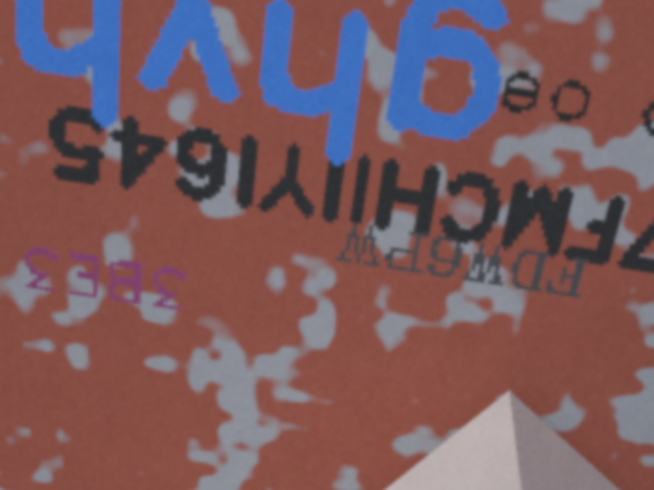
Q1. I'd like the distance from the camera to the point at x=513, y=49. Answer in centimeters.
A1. The camera is 10.0 centimeters from the point at x=513, y=49.

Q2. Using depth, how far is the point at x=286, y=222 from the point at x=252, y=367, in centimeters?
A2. The distance is about 1.9 centimeters.

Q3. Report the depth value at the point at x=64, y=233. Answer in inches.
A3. It's 4.4 inches away.

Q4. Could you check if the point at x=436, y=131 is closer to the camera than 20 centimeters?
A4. Yes

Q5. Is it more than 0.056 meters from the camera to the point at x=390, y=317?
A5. Yes

